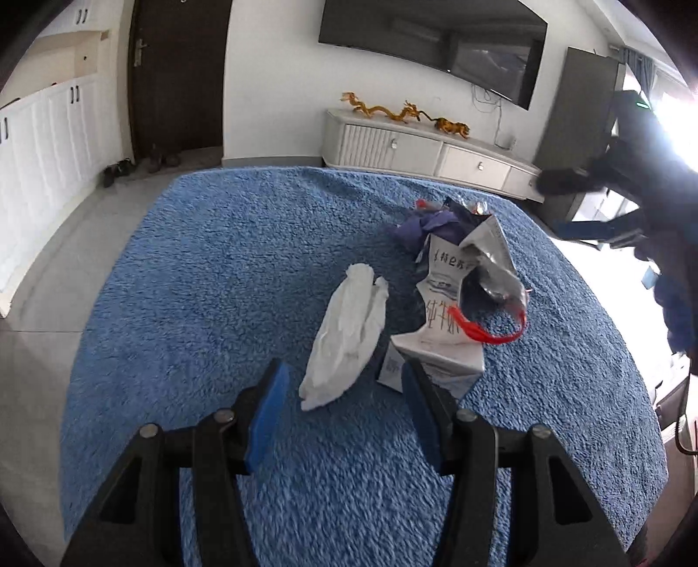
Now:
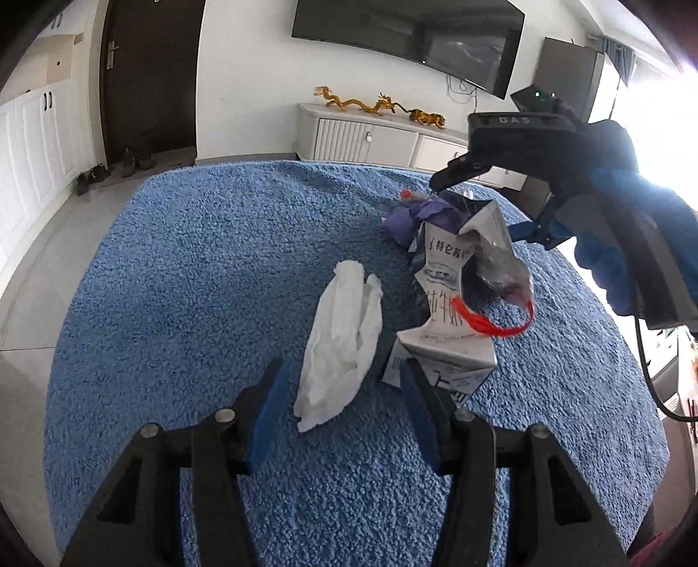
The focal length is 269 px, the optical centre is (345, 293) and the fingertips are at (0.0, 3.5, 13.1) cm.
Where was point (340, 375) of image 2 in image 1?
[342, 364]
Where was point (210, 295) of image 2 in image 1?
[233, 288]
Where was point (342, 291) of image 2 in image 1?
[352, 291]
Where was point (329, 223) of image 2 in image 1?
[346, 229]
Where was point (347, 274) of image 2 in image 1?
[358, 276]
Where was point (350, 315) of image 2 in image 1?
[357, 312]
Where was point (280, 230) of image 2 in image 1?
[300, 233]
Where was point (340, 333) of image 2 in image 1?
[346, 328]
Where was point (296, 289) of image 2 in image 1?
[311, 287]
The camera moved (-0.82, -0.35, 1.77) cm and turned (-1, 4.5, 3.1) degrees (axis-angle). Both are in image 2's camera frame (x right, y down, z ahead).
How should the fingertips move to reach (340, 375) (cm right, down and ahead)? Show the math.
Same point in image 1: (342, 364)
Lens distortion: small
With the camera's turn undone = (342, 364) rotated by (1, -4.5, -3.1) degrees = (325, 360)
Shift in x = 325 - 340 = -15 px
Pixels from centre = 325 - 345 = -20 px
Depth = (focal length × move right - pixels from centre × move ahead) / shift = (269 × (-0.82) - (-20) × 1.77) / (-15) = (-220.58 - (-35.4)) / (-15) = -185.18 / (-15) = 12.3 cm
Right of the camera = (x - centre x) × depth / focal length = (340 - 345) × 12.3 / 269 = -0.2 cm
Down from the camera = (y - centre y) × depth / focal length = (375 - 293) × 12.3 / 269 = 3.7 cm
Offset = (right, down, depth) - fingertips = (-0.2, 3.7, 12.3) - (0.0, 3.5, 13.1) = (-0.2, 0.2, -0.8) cm
Would the fingertips close on that exact spot? yes
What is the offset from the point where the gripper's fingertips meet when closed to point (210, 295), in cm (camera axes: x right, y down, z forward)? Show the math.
Same point in image 1: (233, 288)
Lens distortion: small
With the camera's turn undone = (233, 288) rotated by (1, -4.5, -3.1) degrees = (207, 290)
Shift in y = 290 - 295 = -5 px, too small to triangulate
Depth ≈ 15.9 cm
Right of the camera ≈ -8.8 cm
Down from the camera ≈ 0.1 cm
Offset = (right, down, depth) - fingertips = (-8.8, 0.1, 15.9) - (0.0, 3.5, 13.1) = (-8.8, -3.4, 2.8) cm
Would the fingertips close on that exact spot? no
